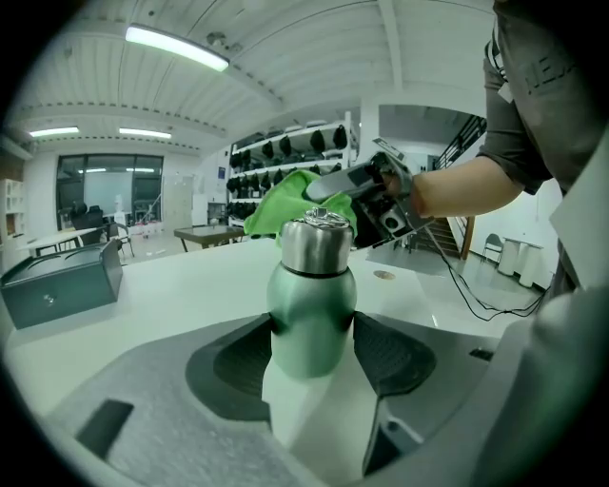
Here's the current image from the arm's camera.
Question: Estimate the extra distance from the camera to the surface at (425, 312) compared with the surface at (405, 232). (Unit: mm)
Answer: 28 mm

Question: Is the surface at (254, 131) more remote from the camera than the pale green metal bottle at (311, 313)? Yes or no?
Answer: Yes

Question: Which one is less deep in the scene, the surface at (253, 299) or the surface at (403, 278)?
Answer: The surface at (253, 299)

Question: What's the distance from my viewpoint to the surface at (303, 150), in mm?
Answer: 1985 mm

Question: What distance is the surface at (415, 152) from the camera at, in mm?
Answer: 5701 mm

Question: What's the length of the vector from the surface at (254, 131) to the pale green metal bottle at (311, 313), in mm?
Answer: 3769 mm

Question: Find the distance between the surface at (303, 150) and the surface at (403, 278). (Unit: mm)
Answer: 2277 mm

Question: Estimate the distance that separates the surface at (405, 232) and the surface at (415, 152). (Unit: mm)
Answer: 9016 mm

